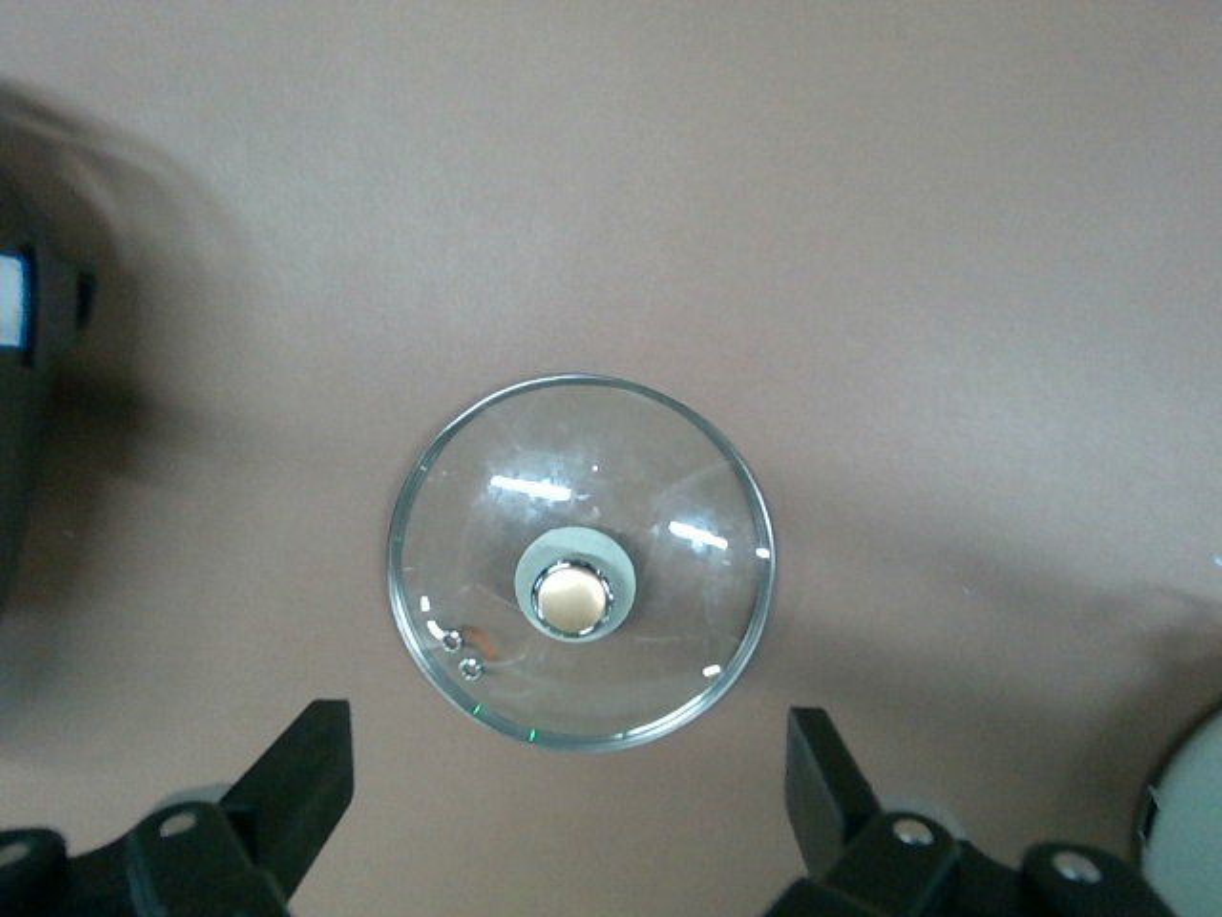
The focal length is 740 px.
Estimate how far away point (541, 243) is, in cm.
43.9
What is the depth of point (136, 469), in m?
0.457
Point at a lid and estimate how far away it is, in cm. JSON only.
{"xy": [583, 562], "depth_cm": 41.7}
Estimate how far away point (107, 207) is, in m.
0.435
